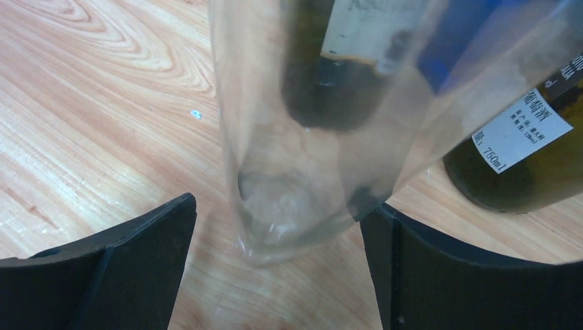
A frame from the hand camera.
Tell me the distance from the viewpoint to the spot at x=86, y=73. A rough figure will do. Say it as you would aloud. twenty-one centimetres
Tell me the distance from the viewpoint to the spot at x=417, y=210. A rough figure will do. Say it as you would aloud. nineteen centimetres
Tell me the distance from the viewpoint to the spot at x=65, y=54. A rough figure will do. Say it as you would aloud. twenty-two centimetres
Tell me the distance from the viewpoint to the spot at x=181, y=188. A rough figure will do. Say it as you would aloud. eighteen centimetres
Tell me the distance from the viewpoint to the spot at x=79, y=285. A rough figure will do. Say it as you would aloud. seven centimetres
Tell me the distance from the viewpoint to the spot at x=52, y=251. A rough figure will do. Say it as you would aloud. eight centimetres
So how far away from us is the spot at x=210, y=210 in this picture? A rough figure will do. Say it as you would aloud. eighteen centimetres
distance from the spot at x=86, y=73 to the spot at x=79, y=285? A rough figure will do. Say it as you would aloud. twenty centimetres
